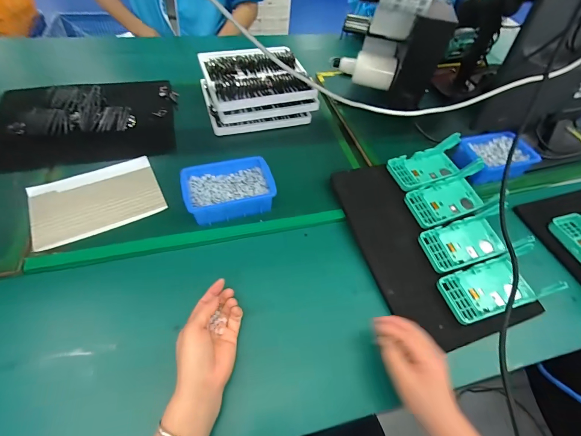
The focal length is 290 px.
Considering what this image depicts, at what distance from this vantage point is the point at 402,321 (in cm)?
37.1

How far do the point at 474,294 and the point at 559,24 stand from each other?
0.479 meters

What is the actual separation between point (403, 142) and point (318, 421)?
1.943ft

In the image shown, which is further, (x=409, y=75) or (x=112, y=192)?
(x=409, y=75)

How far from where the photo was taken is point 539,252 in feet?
1.746

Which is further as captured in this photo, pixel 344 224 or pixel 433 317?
pixel 344 224

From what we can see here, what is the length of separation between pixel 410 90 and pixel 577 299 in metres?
0.517

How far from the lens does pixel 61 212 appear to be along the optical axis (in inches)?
19.12

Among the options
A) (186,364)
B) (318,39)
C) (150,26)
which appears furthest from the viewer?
(318,39)

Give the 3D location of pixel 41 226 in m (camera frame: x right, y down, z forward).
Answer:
(-0.402, 0.014, 0.463)

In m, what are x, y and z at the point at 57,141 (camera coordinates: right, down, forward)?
(-0.448, -0.146, 0.551)

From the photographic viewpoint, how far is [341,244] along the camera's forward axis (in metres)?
0.505

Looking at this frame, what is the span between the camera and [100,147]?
567mm

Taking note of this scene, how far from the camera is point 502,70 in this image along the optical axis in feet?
1.765

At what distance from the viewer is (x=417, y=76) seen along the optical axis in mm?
641

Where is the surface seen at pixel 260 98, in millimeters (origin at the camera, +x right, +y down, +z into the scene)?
(-64, -257, 617)

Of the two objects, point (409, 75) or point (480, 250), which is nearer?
point (480, 250)

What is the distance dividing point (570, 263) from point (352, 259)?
40.6 centimetres

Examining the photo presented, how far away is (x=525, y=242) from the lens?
1.527ft

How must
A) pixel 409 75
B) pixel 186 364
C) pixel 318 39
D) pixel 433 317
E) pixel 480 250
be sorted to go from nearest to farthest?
pixel 186 364
pixel 433 317
pixel 480 250
pixel 409 75
pixel 318 39

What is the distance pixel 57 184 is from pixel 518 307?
810 mm

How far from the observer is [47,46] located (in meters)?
1.415

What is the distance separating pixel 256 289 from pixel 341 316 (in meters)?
0.147
